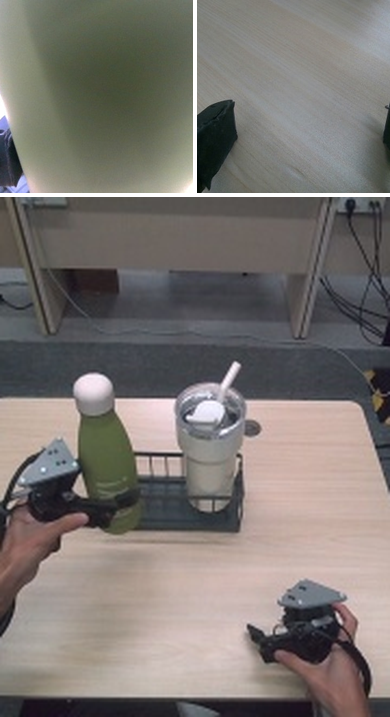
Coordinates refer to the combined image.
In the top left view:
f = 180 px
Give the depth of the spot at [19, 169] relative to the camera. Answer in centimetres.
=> About 7.6 cm
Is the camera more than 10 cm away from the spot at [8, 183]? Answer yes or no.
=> No
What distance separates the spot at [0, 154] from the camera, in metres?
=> About 0.068 m
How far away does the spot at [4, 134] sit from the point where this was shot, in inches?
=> About 2.6 in
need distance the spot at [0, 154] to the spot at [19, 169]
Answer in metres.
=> About 0.013 m
